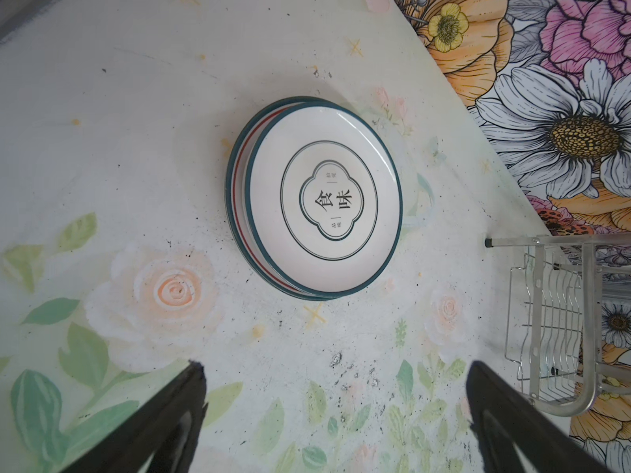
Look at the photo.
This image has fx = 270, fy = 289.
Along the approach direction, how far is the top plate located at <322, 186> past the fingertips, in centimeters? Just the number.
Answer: 20.0
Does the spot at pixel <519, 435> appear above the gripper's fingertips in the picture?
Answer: no
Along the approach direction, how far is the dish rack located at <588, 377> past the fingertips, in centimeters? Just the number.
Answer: 16.2
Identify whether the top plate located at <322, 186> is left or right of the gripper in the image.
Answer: left
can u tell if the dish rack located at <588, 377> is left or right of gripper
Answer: right
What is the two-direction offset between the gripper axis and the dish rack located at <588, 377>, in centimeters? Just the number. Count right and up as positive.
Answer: (32.8, -22.9)
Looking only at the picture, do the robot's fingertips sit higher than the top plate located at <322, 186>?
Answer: no
